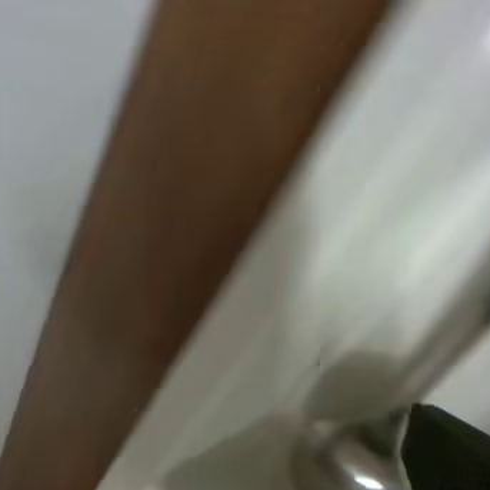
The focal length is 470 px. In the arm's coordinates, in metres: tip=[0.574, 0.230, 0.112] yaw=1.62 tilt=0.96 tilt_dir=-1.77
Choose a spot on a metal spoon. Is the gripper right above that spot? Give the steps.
Metal spoon: pixel (346, 462)
Where the gripper would land: (429, 320)
Gap right in the image: about -0.017 m
Gap up in the image: about -0.059 m
Image right, in the arm's axes = (cos(yaw), sin(yaw)) = (cos(1.62), sin(1.62)) = (-0.049, 0.999)
Image up, in the arm's axes = (-sin(yaw), cos(yaw)) = (-0.999, -0.049)
Move = gap right * image right + gap up * image up = -0.017 * (-0.049, 0.999) + (-0.059) * (-0.999, -0.049) = (0.060, -0.014) m
New position = tip + move = (0.574, 0.230) + (0.060, -0.014) = (0.634, 0.216) m
Distance to move = sqrt(0.060^2 + (-0.014)^2) = 0.062 m
Lined up (within 0.02 m)? 0.062 >= 0.02, so no
